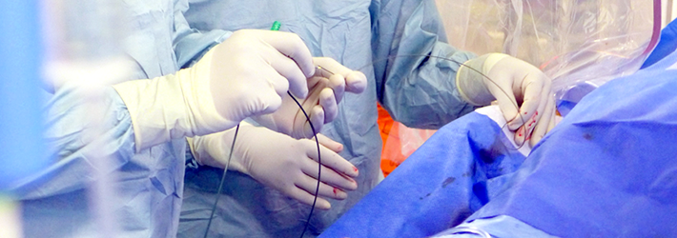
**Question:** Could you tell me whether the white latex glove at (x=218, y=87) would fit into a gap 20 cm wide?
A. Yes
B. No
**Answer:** A

